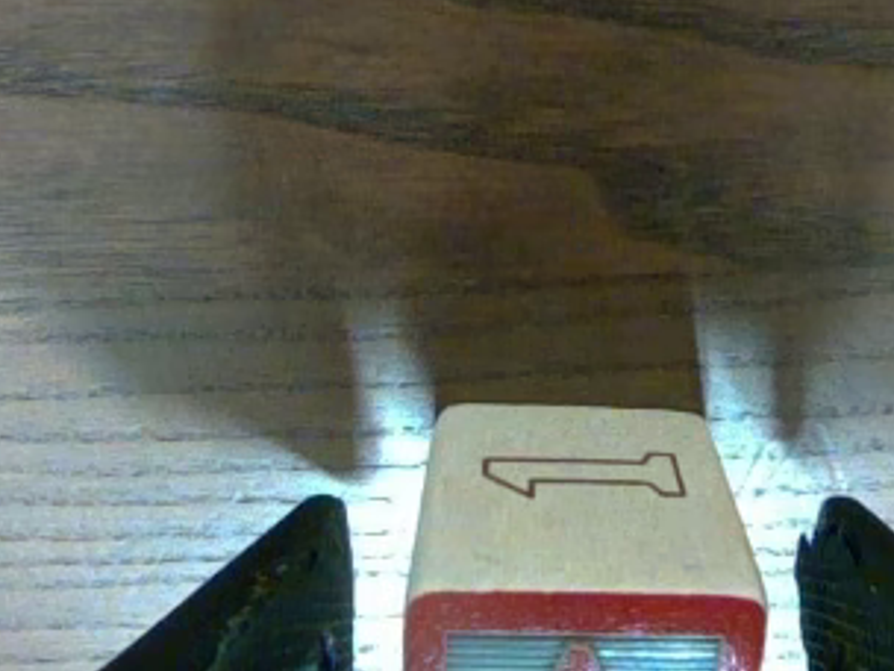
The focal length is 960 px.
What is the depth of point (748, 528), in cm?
10.9
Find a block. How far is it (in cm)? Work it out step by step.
Position in the image: (586, 601)
Opposite edges: (413, 575), (757, 575)
Apparent size = 757 − 413 = 344 px
Actual size ≈ 2.8 cm
Distance from the camera = focal length × actual size / apparent size = 960 × 2.8 / 344 = 7.8 cm
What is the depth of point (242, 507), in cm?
10.5
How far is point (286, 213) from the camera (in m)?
0.095
